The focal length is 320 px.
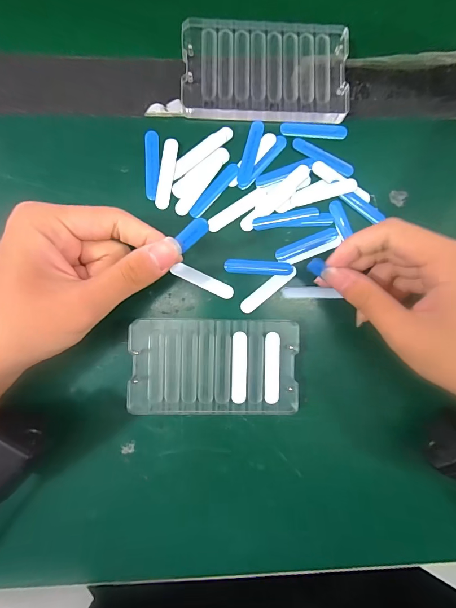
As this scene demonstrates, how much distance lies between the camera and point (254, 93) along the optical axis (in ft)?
0.772

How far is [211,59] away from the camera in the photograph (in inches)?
9.28

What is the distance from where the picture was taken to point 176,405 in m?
0.230

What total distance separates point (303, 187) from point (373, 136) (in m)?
0.072

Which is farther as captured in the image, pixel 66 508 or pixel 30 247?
pixel 66 508

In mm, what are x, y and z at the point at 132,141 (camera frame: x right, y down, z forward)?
(-71, -121, 241)

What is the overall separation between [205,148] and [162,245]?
10.2 cm

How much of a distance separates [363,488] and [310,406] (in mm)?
73

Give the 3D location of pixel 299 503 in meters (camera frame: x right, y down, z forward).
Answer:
(0.054, 0.151, 0.245)

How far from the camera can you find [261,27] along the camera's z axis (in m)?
0.238

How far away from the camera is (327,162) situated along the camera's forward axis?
246 mm

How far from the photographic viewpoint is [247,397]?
232mm

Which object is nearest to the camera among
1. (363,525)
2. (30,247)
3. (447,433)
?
(30,247)

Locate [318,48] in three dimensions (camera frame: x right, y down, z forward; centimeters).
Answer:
(6.7, -18.9, 24.0)

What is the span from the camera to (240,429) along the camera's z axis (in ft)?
0.797

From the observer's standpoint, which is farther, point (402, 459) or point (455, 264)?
point (402, 459)

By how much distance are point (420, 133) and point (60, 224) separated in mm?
270

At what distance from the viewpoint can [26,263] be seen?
0.169 m

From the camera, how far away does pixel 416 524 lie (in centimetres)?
24.4

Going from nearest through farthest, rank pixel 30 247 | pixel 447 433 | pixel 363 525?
pixel 30 247, pixel 447 433, pixel 363 525

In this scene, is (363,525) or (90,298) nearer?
(90,298)

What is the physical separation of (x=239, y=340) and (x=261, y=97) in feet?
0.584

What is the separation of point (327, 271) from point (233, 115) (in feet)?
0.488
